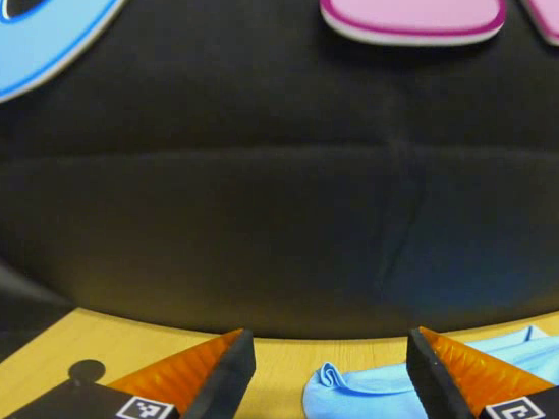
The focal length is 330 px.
(1) Camera distance of the point at (247, 417)?
(A) 12 centimetres
(B) 25 centimetres
(C) 6 centimetres
(D) 50 centimetres
Solution: (B) 25 centimetres
(2) Depth reading at the point at (528, 88)?
(A) 24 centimetres
(B) 16 centimetres
(C) 37 centimetres
(D) 10 centimetres
Solution: (B) 16 centimetres
(3) What is the distance between the wooden table near (283, 366) and the point at (317, 359), measured point to point?
(A) 5 centimetres
(B) 4 centimetres
Solution: (B) 4 centimetres
(4) I'd like the distance from the camera to the wooden table near (283, 366).
(A) 49 centimetres
(B) 31 centimetres
Solution: (B) 31 centimetres
